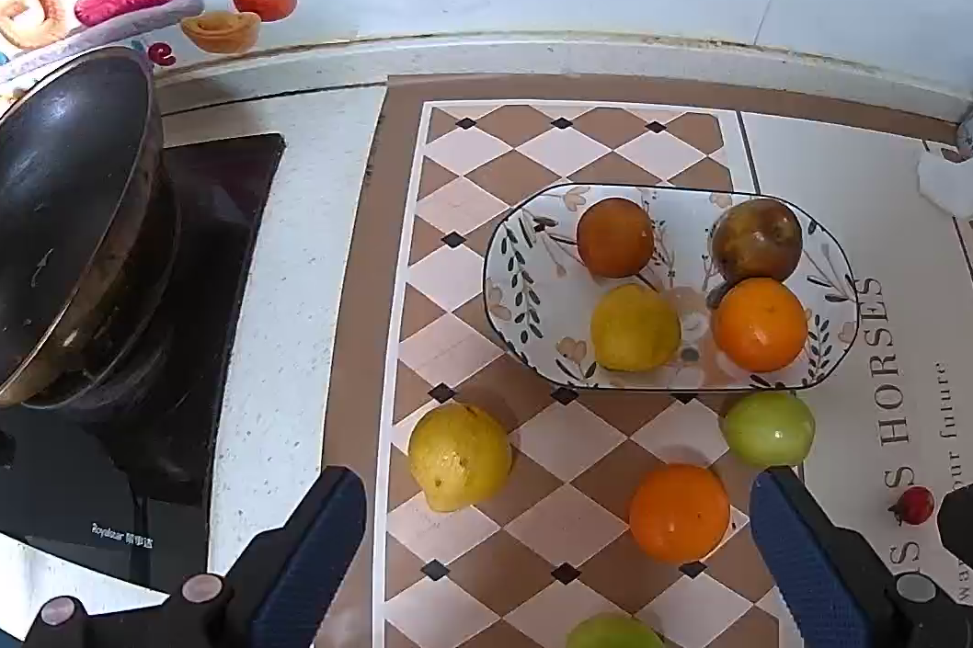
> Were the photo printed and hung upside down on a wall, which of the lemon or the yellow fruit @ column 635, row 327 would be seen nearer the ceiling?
the lemon
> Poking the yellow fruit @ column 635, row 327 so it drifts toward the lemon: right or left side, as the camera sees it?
right
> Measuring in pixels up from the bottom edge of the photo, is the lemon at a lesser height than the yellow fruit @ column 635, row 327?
yes
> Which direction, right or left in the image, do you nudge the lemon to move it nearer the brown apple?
right
